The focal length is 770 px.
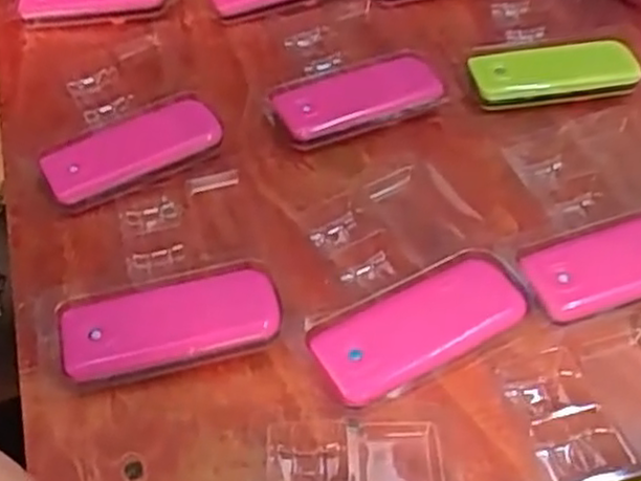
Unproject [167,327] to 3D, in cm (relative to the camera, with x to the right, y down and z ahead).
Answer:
(-7.4, 4.2, 36.5)

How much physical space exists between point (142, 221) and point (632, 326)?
0.258 metres

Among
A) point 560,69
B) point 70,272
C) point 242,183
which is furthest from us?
point 560,69

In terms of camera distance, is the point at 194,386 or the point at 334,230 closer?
the point at 194,386

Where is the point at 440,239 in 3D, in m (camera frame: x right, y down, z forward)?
(0.064, 0.000, 0.424)

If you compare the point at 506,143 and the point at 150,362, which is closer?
the point at 150,362

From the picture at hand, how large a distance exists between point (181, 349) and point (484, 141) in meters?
0.235

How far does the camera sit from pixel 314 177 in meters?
0.464

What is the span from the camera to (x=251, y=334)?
0.366m

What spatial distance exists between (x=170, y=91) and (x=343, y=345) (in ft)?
0.722

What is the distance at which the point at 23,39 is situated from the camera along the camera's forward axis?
530 millimetres

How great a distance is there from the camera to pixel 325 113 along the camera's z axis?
18.53 inches

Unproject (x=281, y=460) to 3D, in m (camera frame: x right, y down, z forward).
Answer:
(-0.017, 0.097, 0.335)

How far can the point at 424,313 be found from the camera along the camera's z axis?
0.372 metres

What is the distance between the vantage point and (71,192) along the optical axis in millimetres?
426

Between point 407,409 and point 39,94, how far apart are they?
12.48 inches

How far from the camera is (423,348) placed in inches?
14.33

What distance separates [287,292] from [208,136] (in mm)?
115

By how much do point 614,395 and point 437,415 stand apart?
0.083 m

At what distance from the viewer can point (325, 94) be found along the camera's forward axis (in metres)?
0.486

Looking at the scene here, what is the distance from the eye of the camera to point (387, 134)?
0.485 metres

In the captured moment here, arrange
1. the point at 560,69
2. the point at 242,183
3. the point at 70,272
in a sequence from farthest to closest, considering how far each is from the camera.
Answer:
the point at 560,69, the point at 242,183, the point at 70,272

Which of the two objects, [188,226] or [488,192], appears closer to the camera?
[188,226]
